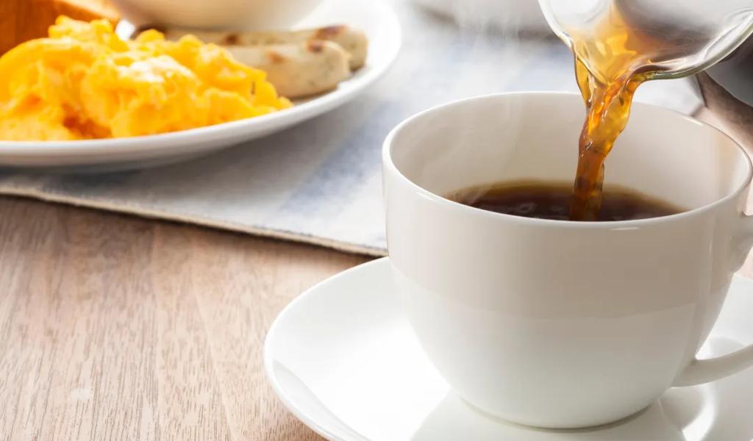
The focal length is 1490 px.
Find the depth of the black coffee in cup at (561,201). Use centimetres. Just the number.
37.1
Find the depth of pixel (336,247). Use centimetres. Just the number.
43.4
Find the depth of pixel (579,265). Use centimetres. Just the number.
31.8
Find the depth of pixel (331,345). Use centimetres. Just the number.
36.3
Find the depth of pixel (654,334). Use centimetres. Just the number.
32.7
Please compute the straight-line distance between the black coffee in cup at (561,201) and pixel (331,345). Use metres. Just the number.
0.067
